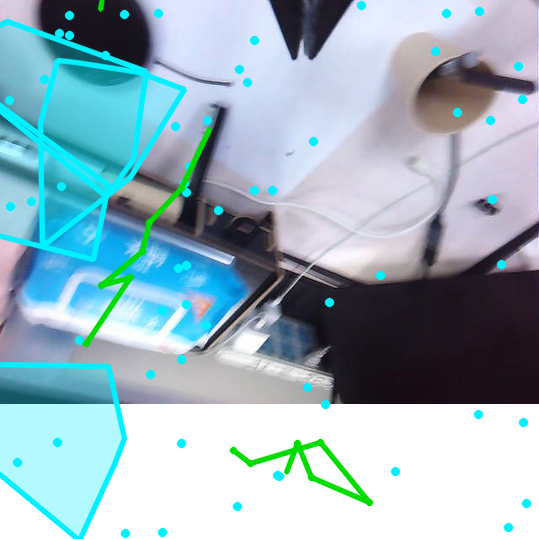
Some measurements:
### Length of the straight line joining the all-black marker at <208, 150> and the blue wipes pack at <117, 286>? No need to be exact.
Measured in 3D, the distance from the all-black marker at <208, 150> to the blue wipes pack at <117, 286> is 17 cm.

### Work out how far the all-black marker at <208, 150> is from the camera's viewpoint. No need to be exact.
In this image, the depth of the all-black marker at <208, 150> is roughly 43 cm.

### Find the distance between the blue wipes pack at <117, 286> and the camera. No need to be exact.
The distance from the camera to the blue wipes pack at <117, 286> is 36 cm.

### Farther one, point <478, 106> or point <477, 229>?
For point <478, 106> versus point <477, 229>, the deeper object is point <477, 229>.

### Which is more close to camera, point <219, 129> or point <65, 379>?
Comparing how far point <219, 129> and point <65, 379> are from the camera, the nearer is point <65, 379>.

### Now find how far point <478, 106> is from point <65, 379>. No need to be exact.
Taking depth into account, point <65, 379> and point <478, 106> are 42 cm apart.

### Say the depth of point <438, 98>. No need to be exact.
The range from the camera to point <438, 98> is 38 cm.

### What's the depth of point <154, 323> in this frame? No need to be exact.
In this image, the depth of point <154, 323> is roughly 40 cm.

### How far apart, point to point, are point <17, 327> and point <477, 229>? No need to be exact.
The distance from point <17, 327> to point <477, 229> is 61 cm.

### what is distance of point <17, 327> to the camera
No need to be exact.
From where the picture was taken, point <17, 327> is about 40 cm away.

